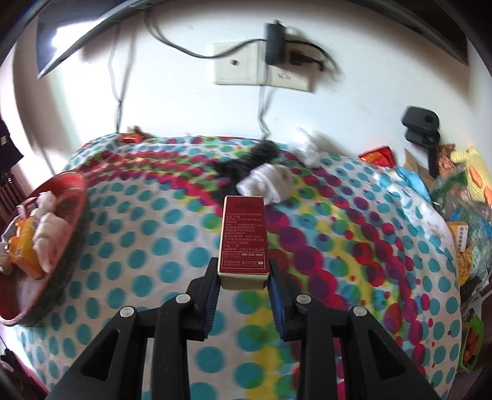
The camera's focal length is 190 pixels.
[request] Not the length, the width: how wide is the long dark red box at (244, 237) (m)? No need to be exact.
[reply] 0.03 m or so.
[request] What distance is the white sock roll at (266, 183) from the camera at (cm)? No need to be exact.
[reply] Around 21 cm.
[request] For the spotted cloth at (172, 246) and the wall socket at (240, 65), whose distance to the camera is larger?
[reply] The wall socket is further.
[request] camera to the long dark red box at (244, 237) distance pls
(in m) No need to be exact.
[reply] Roughly 0.11 m from the viewpoint.
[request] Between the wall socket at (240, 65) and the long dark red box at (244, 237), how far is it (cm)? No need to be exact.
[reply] They're about 30 cm apart.
